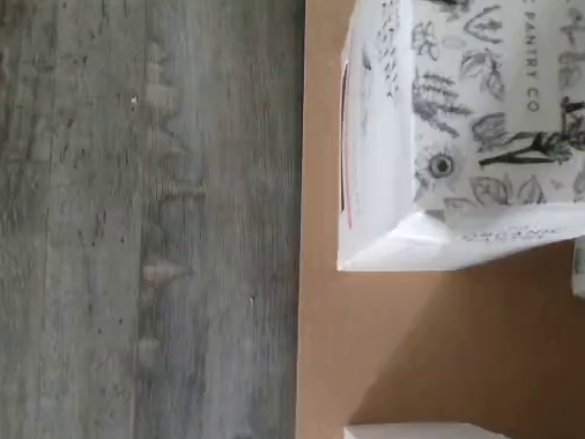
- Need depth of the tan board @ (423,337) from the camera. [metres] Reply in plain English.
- 0.360 metres, roughly.
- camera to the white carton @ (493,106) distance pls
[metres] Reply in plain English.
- Somewhere near 0.186 metres.
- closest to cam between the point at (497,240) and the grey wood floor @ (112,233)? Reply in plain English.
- That would be the point at (497,240).
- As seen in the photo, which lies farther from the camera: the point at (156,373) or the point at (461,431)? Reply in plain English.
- The point at (156,373) is deeper.
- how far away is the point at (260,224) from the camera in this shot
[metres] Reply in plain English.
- Somewhere near 0.436 metres.
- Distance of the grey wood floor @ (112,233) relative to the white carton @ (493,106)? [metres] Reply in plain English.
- Around 0.294 metres.
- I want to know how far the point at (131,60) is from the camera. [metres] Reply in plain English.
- Roughly 0.446 metres.
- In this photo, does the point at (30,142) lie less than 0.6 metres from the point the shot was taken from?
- yes
